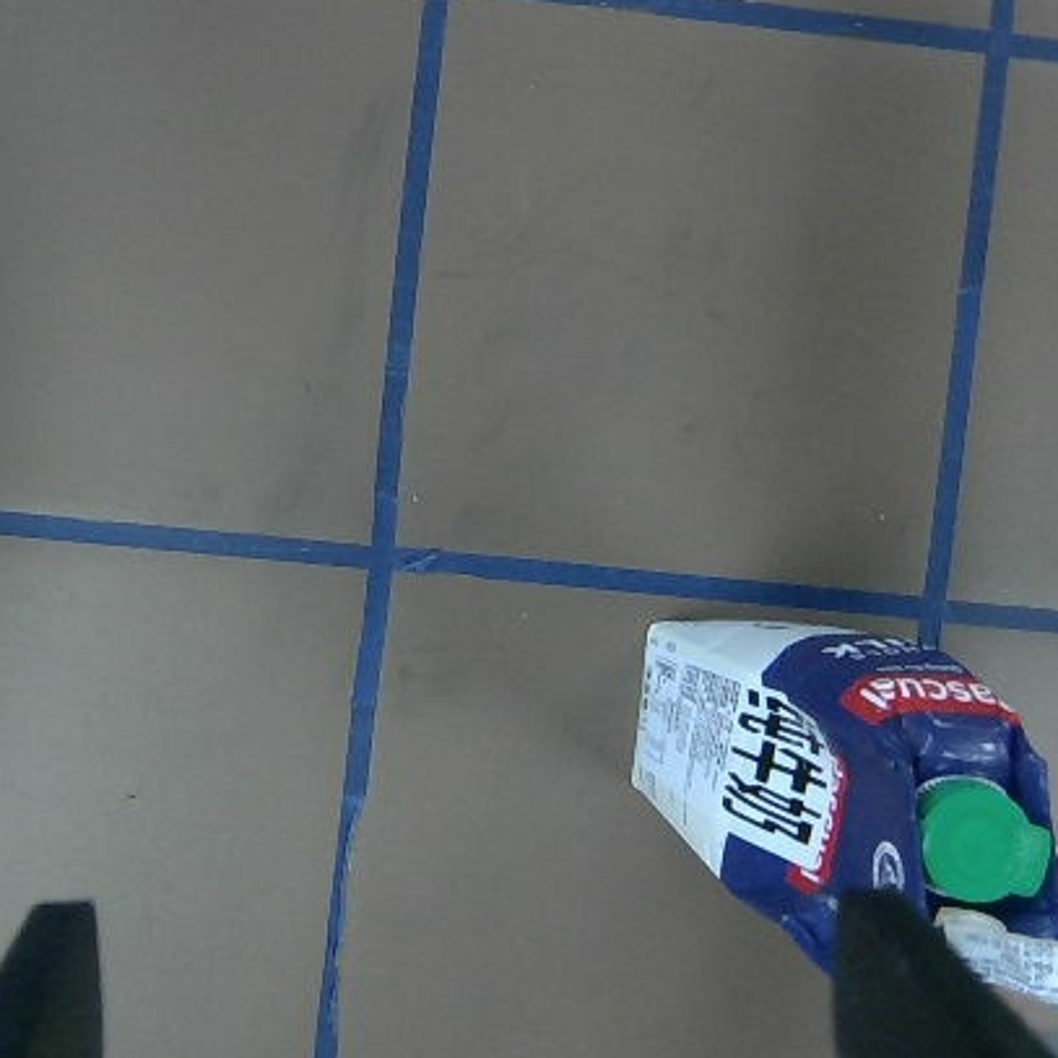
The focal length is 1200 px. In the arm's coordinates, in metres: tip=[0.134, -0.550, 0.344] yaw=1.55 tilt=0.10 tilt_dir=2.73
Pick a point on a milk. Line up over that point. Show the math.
Milk: pixel (846, 799)
Spot straight below the gripper: (372, 622)
Offset right in the picture ~ 0.136 m
Offset up in the picture ~ -0.039 m
Picture right, in the arm's axes = (cos(yaw), sin(yaw)) = (cos(1.55), sin(1.55)) = (0.021, 1.000)
Picture up, in the arm's axes = (-sin(yaw), cos(yaw)) = (-1.000, 0.021)
Move = offset right * picture right + offset up * picture up = 0.136 * (0.021, 1.000) + (-0.039) * (-1.000, 0.021) = (0.042, 0.135) m
Target = tip + move = (0.134, -0.550) + (0.042, 0.135) = (0.176, -0.415) m
Distance to move = sqrt(0.042**2 + 0.135**2) = 0.141 m
Lined up to begin with (within 0.02 m)? 0.141 >= 0.02, so no
